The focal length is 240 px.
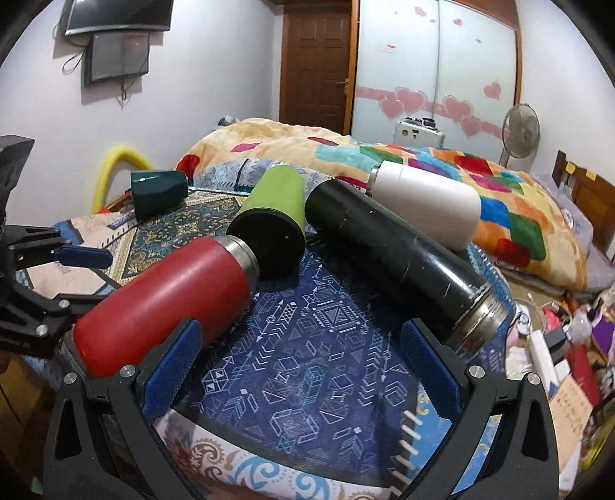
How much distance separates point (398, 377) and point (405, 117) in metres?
2.099

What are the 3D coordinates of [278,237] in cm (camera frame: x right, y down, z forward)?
(-1.7, -1.3, 18.1)

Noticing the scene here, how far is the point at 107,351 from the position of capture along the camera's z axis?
7.5 cm

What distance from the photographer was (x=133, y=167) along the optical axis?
1.072 m

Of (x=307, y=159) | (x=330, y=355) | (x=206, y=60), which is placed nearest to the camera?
(x=330, y=355)

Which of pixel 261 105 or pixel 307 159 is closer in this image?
pixel 307 159

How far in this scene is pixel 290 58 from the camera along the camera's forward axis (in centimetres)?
204.6

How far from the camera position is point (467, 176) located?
2.187 ft

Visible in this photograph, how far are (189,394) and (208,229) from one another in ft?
0.665

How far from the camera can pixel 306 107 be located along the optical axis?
237.2 cm

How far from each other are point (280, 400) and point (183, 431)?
0.196ft

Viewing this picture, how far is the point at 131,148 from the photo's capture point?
3.291 ft

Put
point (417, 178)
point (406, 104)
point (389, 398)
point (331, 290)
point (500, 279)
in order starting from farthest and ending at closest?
1. point (406, 104)
2. point (500, 279)
3. point (417, 178)
4. point (331, 290)
5. point (389, 398)

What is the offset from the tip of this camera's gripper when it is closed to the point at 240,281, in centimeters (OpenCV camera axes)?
(-3.7, -2.1, 1.0)

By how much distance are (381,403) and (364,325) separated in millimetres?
62

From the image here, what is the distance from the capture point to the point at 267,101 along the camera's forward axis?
2.315 meters

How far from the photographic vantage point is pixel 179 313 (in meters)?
0.107

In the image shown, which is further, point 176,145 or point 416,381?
point 176,145

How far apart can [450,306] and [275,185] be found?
0.190 metres

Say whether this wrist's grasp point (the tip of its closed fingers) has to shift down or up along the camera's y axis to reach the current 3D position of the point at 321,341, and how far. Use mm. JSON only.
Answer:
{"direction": "down", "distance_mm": 22}

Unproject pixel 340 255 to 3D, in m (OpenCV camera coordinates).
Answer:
(0.039, 0.001, 0.235)

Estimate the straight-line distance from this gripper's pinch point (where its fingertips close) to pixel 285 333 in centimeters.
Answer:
3.6

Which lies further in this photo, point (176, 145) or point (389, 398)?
point (176, 145)

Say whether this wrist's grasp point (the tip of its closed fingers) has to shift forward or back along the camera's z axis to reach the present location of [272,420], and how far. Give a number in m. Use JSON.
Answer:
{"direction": "back", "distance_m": 0.023}

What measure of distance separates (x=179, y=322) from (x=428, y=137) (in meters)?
1.782

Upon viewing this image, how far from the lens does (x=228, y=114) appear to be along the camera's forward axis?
1779 mm

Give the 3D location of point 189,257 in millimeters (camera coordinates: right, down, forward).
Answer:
(-65, 1, 128)
